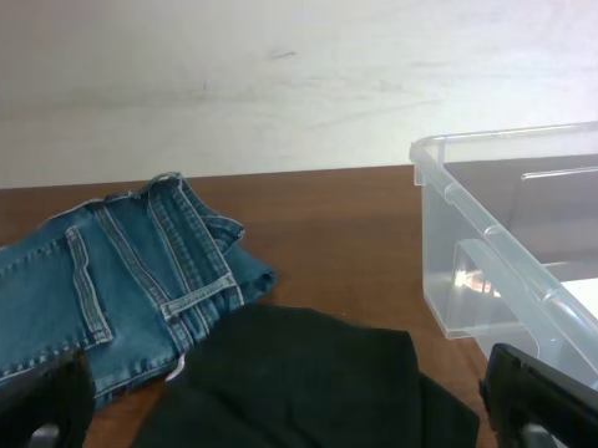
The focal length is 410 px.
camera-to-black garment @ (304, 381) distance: 9.8 in
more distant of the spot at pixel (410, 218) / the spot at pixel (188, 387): the spot at pixel (410, 218)
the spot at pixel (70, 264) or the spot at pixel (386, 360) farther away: the spot at pixel (70, 264)
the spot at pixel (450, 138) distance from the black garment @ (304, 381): 8.4 in
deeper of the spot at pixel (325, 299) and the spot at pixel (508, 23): the spot at pixel (508, 23)
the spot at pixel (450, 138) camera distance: 12.6 in
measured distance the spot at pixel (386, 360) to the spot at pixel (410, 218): 9.9 in
